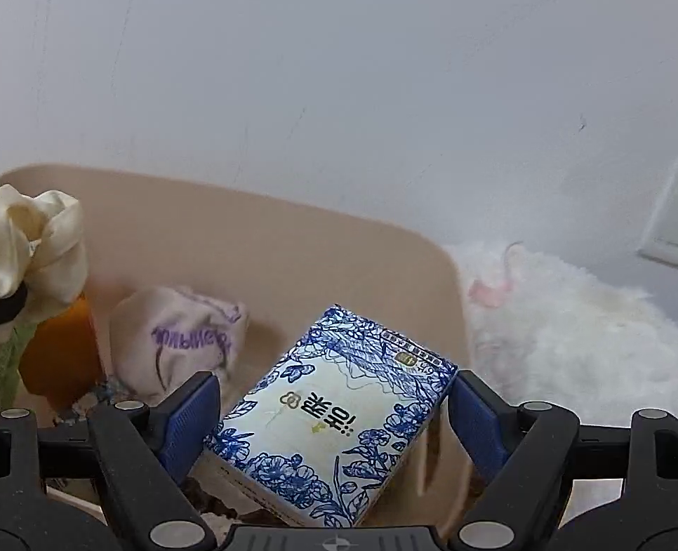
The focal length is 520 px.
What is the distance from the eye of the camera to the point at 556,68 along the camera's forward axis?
1.010ft

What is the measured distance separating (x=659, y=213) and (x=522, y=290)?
0.561ft

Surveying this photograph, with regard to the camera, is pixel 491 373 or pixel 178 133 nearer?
pixel 491 373

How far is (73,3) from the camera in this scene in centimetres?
31.4

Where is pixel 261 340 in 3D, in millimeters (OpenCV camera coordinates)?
(-52, 44, 349)

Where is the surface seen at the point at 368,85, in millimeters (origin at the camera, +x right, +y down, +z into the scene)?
(20, -127, 334)

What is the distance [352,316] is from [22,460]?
0.10m

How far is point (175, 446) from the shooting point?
10.0 cm

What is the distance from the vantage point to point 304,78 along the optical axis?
336mm

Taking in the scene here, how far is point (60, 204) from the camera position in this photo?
0.600 feet

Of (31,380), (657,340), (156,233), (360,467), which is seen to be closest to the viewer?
(360,467)

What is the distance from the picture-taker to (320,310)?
0.33 m

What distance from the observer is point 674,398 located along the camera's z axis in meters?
0.20

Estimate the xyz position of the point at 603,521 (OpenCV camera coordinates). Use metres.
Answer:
(0.034, 0.032, 0.056)

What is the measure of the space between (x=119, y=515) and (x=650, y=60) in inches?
14.94

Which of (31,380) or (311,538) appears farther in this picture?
(31,380)

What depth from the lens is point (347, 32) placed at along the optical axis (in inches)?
12.37

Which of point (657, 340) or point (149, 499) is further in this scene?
point (657, 340)

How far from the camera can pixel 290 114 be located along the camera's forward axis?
35.3 cm

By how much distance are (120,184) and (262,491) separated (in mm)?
248

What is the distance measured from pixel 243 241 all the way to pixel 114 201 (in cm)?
8.9

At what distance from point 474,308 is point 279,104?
19.0cm

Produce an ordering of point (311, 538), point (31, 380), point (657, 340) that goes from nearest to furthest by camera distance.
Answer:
point (311, 538)
point (657, 340)
point (31, 380)
